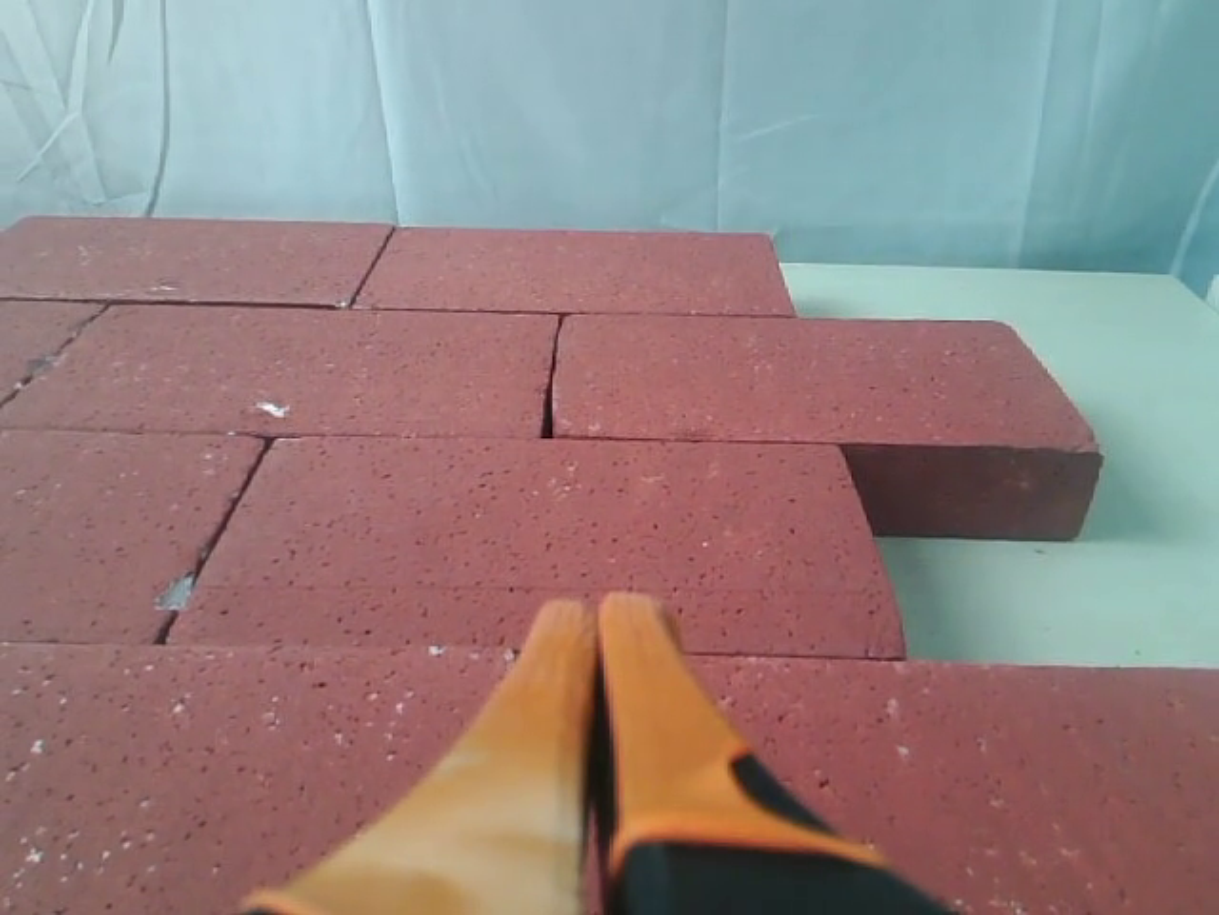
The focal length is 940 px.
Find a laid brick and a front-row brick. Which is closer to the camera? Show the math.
Laid brick: at (962, 439), depth ≈ 40.1 cm
Front-row brick: at (362, 542), depth ≈ 34.0 cm
Comparison: 34.0 < 40.1
Closer: front-row brick
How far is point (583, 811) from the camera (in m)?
0.08
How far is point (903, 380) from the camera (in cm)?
44.2
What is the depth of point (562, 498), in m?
0.36
